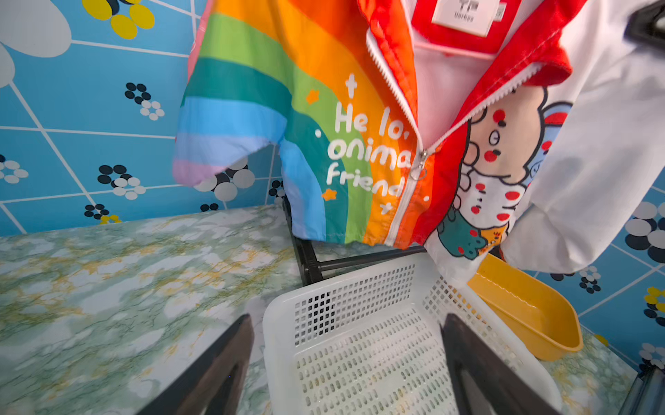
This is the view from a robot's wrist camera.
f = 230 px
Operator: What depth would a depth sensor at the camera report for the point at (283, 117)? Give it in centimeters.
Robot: 26.9
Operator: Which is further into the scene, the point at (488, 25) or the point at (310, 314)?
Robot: point at (310, 314)
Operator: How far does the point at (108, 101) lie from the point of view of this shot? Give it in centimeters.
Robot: 42.8
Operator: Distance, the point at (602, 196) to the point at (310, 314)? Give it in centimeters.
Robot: 40.4
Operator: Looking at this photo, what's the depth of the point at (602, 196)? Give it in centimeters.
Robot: 24.2
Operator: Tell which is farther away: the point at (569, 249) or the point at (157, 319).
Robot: point at (157, 319)
